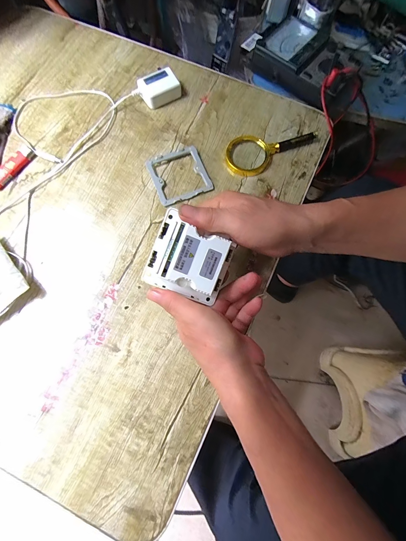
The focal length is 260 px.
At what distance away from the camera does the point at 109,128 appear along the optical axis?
16.99 inches

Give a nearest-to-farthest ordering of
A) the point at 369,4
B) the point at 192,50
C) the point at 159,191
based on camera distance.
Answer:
the point at 159,191 → the point at 369,4 → the point at 192,50

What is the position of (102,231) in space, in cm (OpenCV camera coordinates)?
(-14.9, -5.7, 38.0)

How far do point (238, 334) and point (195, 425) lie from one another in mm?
147

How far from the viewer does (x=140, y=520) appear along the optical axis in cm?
28.8

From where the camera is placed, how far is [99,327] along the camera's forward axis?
34.3 cm

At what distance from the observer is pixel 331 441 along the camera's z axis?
724 mm

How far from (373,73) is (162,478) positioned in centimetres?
76.1

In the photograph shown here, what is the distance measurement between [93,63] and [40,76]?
0.317 ft

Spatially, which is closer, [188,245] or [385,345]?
[188,245]

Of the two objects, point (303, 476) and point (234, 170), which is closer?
point (303, 476)

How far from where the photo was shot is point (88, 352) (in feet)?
1.09

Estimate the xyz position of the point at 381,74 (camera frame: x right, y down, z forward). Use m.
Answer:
(0.347, -0.381, 0.502)

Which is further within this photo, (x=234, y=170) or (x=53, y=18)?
(x=53, y=18)

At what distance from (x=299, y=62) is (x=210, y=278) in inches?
17.64

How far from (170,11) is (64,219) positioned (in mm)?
584

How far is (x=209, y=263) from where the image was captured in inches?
10.42

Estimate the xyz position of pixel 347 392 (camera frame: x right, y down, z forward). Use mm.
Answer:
(373, 316, 666)

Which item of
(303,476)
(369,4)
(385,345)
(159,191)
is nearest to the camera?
(303,476)

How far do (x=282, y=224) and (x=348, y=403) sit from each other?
0.63m

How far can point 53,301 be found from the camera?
0.36 m

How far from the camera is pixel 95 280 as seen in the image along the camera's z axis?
14.20 inches

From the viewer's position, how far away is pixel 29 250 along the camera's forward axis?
372mm
